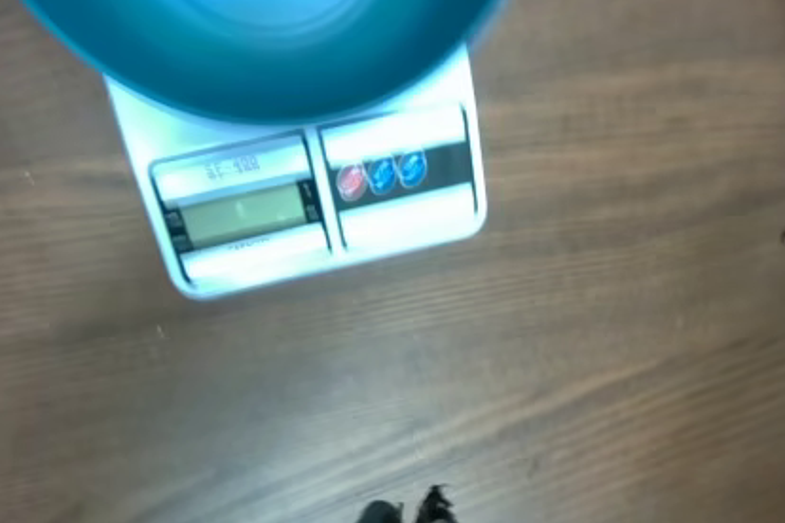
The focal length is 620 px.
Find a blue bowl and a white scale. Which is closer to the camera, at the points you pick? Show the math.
Blue bowl: at (251, 48), depth ~ 24.0 cm
White scale: at (281, 201), depth ~ 27.6 cm
Comparison: 24.0 < 27.6
Closer: blue bowl
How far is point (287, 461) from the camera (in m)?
0.329
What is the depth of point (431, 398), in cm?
33.9
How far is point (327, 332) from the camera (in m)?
0.316
